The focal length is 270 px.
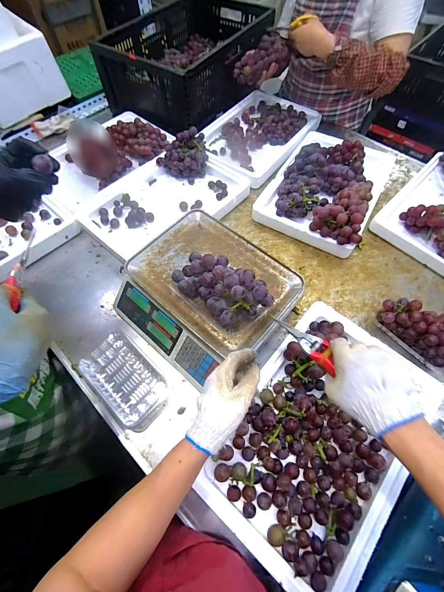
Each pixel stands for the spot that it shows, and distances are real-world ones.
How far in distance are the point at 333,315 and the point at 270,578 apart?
1.535 feet

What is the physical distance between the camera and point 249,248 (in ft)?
1.999

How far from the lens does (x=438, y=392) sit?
534 millimetres

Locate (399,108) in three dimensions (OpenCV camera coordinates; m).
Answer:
(1.088, -1.154, 1.639)

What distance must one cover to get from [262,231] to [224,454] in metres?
0.584

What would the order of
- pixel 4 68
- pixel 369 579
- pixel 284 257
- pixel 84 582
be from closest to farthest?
pixel 84 582 < pixel 369 579 < pixel 284 257 < pixel 4 68

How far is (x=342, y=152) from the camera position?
849 millimetres

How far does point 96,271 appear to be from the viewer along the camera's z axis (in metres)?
0.721

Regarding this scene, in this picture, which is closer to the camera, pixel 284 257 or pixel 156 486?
pixel 156 486

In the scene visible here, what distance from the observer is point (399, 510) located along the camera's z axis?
0.445 m

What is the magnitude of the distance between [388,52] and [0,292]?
3.591 feet

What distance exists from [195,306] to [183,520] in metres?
0.382

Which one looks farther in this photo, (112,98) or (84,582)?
(112,98)

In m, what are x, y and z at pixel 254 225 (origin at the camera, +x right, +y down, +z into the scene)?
(0.098, -0.213, 0.803)

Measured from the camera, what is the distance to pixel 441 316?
61.5 centimetres

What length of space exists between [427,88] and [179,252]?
6.189 ft

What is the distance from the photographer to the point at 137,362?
589 millimetres

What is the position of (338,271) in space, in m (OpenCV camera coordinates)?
(0.318, -0.066, 0.725)

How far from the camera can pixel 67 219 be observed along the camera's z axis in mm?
776

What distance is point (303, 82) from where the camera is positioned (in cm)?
99.2

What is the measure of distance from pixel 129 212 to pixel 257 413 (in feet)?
2.121

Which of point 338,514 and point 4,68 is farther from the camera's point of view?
point 4,68

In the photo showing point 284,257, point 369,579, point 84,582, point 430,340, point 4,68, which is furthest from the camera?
point 4,68
